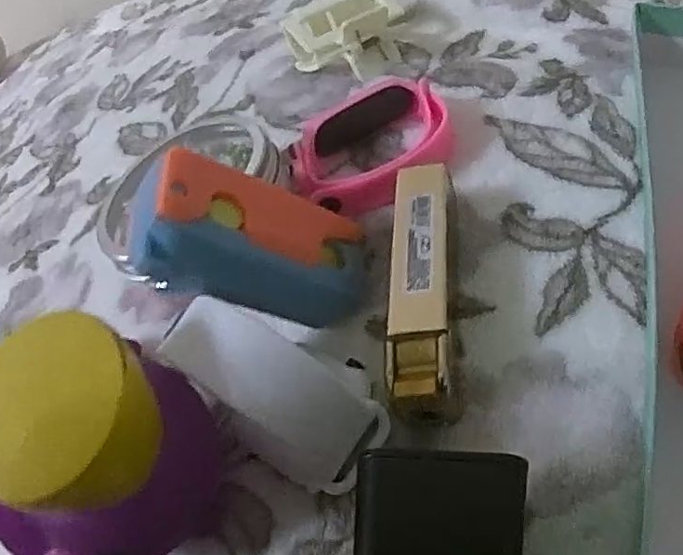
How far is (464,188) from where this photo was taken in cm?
19.0

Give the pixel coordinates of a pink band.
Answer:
(374,137)

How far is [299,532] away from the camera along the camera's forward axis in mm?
135

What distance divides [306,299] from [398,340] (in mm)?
30

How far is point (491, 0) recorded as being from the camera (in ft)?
0.902

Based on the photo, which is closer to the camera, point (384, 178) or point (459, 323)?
point (459, 323)

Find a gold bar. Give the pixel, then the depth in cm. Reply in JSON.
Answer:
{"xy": [420, 293], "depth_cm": 14.4}

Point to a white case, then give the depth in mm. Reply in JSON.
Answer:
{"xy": [271, 386], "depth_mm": 117}

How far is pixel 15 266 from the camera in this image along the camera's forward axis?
0.265m

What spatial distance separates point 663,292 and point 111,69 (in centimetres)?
39.2

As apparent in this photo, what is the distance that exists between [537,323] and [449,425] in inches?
1.50

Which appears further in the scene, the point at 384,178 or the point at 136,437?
the point at 384,178

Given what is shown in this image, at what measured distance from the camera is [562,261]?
16.0 centimetres

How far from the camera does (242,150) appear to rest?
19.3 cm

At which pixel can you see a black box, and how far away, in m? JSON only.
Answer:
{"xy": [440, 545], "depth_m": 0.082}

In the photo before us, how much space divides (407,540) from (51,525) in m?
0.088

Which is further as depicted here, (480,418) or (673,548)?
(480,418)

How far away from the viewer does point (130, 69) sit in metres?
0.369

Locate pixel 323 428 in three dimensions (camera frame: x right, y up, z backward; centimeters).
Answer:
(-0.4, -3.2, -12.0)

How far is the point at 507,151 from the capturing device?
19.6 centimetres

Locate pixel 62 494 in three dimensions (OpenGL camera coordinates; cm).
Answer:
(-5.6, -3.8, -9.8)

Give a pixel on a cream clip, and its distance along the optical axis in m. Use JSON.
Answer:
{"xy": [347, 23], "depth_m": 0.233}
